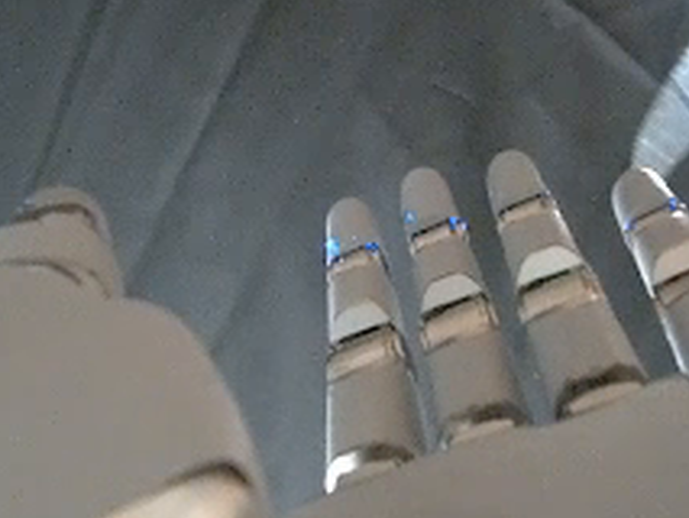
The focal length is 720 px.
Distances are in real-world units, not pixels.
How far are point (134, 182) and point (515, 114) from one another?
0.310m

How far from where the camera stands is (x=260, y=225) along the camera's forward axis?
589 mm

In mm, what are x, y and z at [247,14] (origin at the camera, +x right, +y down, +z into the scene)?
(-72, -172, 551)

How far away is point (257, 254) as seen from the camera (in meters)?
0.595

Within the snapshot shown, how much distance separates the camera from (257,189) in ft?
1.911

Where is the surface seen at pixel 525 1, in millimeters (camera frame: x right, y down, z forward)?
(136, -175, 524)

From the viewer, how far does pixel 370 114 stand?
556 mm

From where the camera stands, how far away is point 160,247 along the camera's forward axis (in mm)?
606

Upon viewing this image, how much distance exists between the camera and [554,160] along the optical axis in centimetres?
54.9

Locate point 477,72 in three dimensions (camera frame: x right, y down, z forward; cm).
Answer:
(10.2, -13.0, 54.0)

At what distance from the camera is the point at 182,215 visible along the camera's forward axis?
0.596 meters

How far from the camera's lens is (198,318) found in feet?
2.019

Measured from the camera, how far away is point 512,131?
54.7 cm
